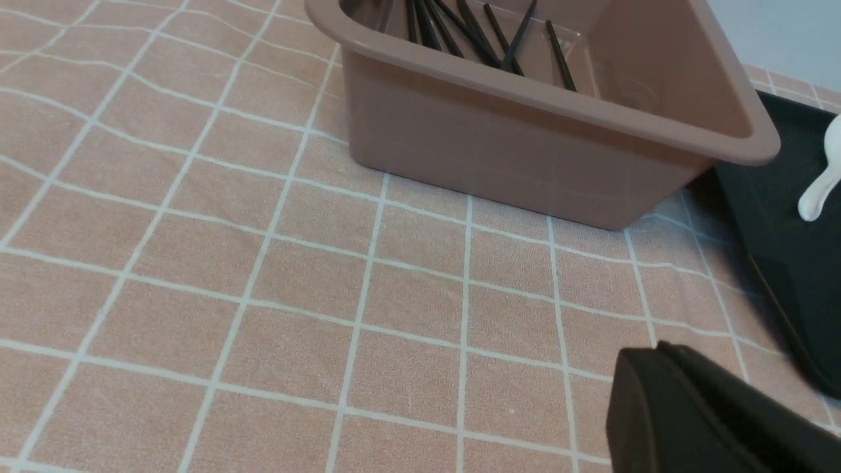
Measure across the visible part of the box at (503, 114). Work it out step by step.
True size ≈ 20.8 cm
Edges: (347, 114), (767, 114)
Apparent size = 767 − 347 = 420 px
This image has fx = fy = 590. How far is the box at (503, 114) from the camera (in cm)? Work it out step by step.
Depth = focal length × true size / apparent size = 590 × 20.8 / 420 = 29.2 cm
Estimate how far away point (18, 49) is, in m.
0.310
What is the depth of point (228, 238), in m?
0.267
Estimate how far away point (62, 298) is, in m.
0.227
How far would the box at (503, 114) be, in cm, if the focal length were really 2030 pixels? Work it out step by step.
Depth = focal length × true size / apparent size = 2030 × 20.8 / 420 = 100.5 cm
